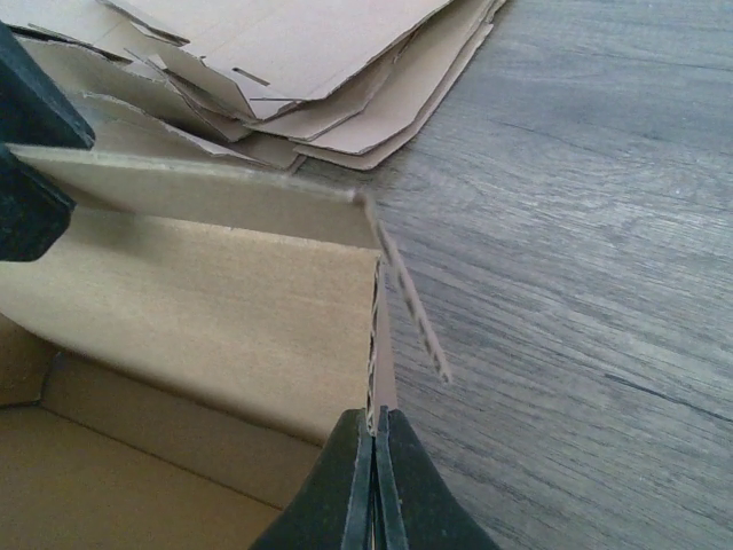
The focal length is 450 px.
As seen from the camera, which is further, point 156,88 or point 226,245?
point 156,88

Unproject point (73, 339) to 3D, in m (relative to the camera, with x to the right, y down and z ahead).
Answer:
(-0.141, 0.031, 0.214)

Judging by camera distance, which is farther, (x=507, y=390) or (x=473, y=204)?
(x=473, y=204)

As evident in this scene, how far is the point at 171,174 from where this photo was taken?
93mm

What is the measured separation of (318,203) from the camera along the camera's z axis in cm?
8.2

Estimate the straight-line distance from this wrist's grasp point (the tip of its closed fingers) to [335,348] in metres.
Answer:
0.031

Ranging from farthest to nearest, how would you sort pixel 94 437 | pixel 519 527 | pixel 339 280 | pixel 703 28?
1. pixel 703 28
2. pixel 94 437
3. pixel 519 527
4. pixel 339 280

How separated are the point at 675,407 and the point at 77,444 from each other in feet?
0.881

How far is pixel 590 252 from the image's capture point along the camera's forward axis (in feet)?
0.745

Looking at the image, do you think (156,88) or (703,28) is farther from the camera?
(703,28)

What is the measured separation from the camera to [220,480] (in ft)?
0.650

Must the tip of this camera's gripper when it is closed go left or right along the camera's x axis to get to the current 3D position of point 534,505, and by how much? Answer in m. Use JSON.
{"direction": "right", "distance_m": 0.064}

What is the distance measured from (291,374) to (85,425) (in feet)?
0.504

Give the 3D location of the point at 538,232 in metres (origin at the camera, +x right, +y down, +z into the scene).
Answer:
(0.094, -0.023, 0.239)

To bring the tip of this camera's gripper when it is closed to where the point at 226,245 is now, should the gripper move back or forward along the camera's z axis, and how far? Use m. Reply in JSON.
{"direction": "forward", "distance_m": 0.017}

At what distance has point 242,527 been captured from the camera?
0.588 feet

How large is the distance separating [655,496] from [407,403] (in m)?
0.100

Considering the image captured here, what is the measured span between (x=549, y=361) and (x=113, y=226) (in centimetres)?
18.0

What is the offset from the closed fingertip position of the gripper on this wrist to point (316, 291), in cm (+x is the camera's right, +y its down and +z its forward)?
(-1.3, -3.0, 1.2)

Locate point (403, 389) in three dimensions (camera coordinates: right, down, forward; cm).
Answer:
(1.8, 5.2, 20.5)

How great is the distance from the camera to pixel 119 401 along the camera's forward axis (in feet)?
0.744

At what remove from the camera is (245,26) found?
1.265ft

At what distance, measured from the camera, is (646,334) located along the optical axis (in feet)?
0.657

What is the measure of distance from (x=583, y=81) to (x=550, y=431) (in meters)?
0.236

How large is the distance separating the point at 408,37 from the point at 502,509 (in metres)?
0.320

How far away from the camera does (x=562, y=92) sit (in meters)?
0.296

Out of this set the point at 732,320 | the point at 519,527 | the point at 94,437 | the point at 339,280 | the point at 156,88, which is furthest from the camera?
the point at 156,88
